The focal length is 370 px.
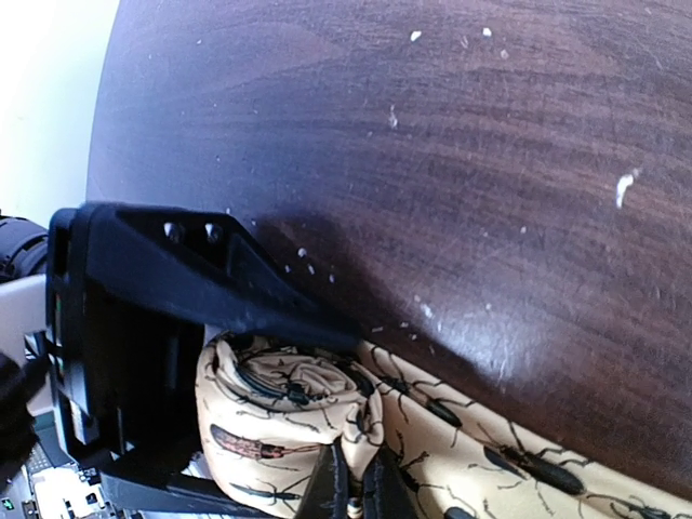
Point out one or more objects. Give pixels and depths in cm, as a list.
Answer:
- small roll (287, 406): 8.7 cm

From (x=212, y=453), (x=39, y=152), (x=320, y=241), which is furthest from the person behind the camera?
(x=39, y=152)

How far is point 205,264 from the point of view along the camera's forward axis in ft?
0.303

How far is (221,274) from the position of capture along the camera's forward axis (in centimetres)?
9.2

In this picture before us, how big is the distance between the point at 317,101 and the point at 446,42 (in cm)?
4.9

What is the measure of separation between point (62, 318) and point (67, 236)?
0.086 feet

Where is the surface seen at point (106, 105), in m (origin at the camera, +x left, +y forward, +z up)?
(0.344, 0.405, 0.213)

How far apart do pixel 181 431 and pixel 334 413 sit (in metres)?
0.085

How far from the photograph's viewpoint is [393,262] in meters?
0.099

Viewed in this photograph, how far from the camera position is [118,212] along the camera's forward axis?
85 mm

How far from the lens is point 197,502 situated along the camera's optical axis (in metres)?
0.096

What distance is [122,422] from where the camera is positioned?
109mm

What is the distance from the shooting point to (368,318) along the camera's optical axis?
107 millimetres

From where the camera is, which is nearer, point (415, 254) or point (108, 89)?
point (415, 254)

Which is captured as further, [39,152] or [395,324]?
[39,152]

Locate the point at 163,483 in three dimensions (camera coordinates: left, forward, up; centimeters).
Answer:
(6.4, 9.8, -7.8)

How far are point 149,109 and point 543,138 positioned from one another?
284 mm

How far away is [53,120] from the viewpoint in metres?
0.478
